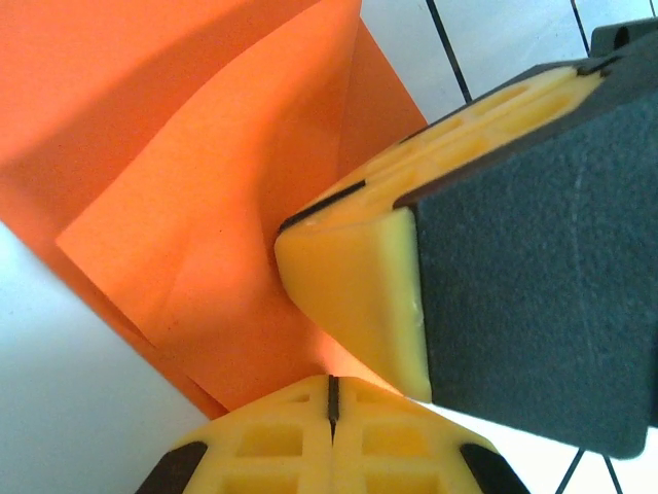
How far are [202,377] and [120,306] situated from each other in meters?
0.021

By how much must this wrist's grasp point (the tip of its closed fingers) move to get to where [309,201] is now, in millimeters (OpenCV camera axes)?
(-6, -46, 4)

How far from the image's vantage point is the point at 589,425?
0.062 metres

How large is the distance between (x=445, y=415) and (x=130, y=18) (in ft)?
0.410

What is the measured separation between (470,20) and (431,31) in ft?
0.074

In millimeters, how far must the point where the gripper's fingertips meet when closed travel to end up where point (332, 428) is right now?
26

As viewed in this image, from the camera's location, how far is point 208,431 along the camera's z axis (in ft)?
0.220

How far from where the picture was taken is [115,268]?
0.073m

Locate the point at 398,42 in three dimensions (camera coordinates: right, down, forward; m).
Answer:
(0.021, -0.061, 0.120)

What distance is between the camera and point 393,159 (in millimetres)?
85

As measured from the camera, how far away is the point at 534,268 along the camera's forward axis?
54 mm

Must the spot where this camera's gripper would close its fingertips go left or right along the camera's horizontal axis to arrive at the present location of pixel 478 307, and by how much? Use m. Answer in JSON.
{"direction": "right", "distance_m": 0.020}

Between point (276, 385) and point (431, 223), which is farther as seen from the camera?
point (276, 385)

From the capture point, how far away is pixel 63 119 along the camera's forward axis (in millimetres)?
72

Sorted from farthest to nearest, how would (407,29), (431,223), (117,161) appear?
(407,29) → (117,161) → (431,223)

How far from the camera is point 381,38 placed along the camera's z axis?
0.116m

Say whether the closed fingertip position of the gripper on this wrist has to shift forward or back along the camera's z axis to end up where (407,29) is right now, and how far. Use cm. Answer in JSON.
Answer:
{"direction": "forward", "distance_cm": 2.8}

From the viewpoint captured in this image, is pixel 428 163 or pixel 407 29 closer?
pixel 428 163

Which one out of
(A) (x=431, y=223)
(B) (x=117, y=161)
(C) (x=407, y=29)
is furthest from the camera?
(C) (x=407, y=29)

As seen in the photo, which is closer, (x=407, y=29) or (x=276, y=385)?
(x=276, y=385)

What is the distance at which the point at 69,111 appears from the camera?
2.84 inches

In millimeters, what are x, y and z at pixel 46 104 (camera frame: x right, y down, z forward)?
(-49, -25, 70)

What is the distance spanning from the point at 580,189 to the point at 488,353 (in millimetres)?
27

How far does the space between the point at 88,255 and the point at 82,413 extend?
0.028 meters

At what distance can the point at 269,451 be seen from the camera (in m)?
0.072

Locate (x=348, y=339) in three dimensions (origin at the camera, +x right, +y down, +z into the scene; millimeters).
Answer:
(4, 17, 75)

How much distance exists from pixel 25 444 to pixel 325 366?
58mm
